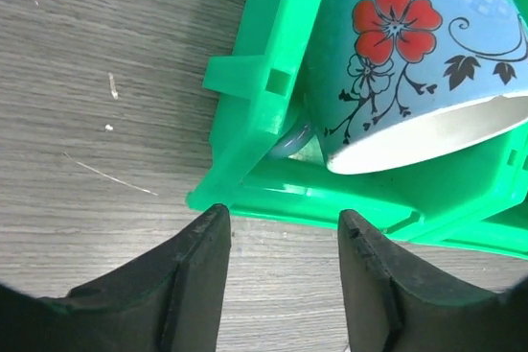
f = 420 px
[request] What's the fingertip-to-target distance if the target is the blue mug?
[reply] 2.6 inches
